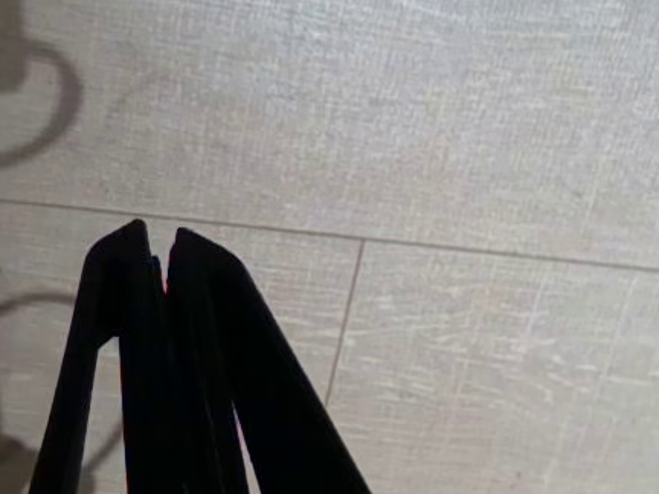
Q1. Tell me the distance from the viewpoint to pixel (316, 328).
A1. Approx. 51.0 centimetres.

Q2. What's the distance to pixel (511, 426) from the camera position?
A2. Approx. 55.5 centimetres.

Q3. How far does pixel (168, 80) lie from the point of view of this shot?
A3. Approx. 45.0 centimetres.

